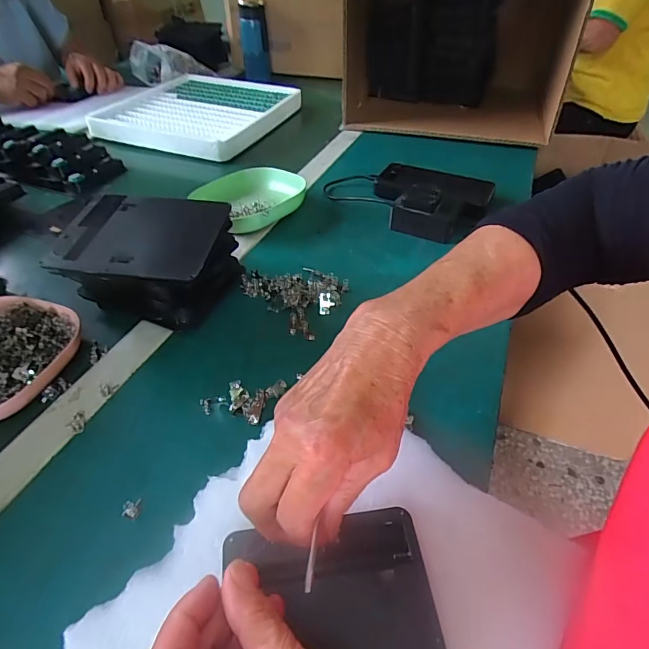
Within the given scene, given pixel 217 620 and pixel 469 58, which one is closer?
pixel 217 620

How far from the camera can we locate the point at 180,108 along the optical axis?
0.82 m

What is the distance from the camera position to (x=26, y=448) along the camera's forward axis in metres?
0.33

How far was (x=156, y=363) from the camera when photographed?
0.39 metres

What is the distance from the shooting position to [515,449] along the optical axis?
1138mm

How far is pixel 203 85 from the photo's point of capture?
900 millimetres

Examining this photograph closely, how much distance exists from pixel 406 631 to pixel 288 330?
258 millimetres

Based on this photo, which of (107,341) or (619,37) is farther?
(619,37)

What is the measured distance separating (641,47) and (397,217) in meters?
1.15

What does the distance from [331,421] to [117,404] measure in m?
0.22

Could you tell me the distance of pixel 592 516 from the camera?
1.01 meters

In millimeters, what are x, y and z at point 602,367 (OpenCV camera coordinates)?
(513, 79, 812)

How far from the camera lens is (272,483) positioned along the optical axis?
22.6 centimetres

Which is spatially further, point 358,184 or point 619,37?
point 619,37

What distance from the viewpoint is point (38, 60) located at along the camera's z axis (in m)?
0.98

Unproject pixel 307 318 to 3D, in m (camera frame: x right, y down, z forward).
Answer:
(-0.017, -0.006, 0.436)

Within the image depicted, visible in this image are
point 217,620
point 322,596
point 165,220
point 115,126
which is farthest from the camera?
point 115,126

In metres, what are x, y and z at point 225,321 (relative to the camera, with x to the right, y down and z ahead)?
(-0.097, -0.003, 0.433)

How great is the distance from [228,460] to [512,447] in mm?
1015

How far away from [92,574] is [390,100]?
92.5 centimetres

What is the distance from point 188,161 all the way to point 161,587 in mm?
643

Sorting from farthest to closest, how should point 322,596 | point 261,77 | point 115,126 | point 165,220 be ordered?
point 261,77 > point 115,126 > point 165,220 > point 322,596

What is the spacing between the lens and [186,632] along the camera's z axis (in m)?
0.18
